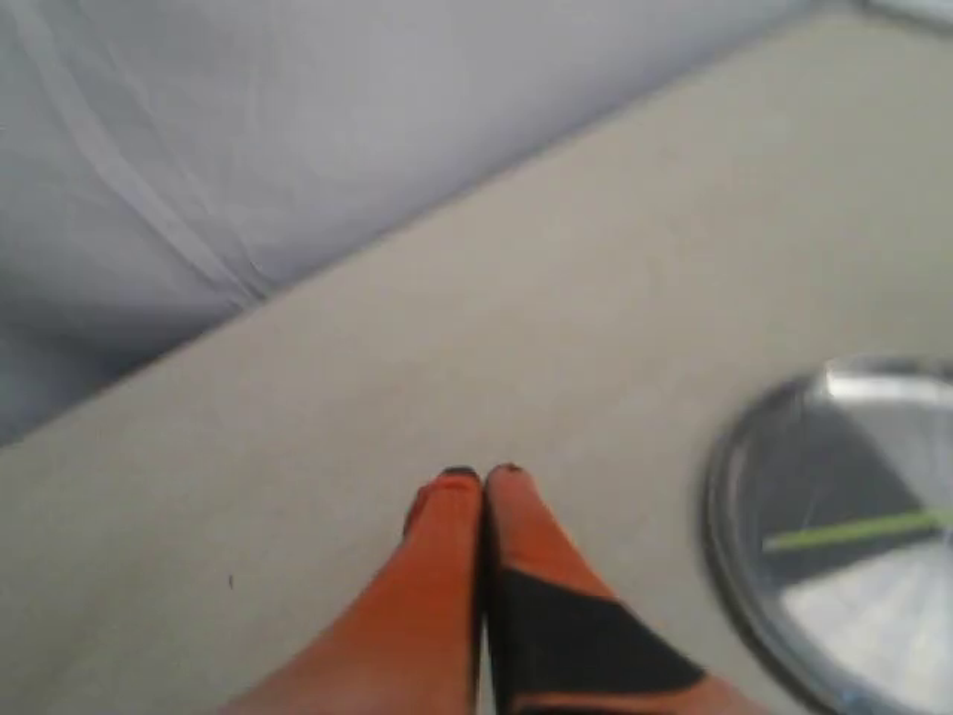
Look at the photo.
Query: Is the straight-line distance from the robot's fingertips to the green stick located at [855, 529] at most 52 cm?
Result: Yes.
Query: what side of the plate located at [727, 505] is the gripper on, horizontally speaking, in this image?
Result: Left.
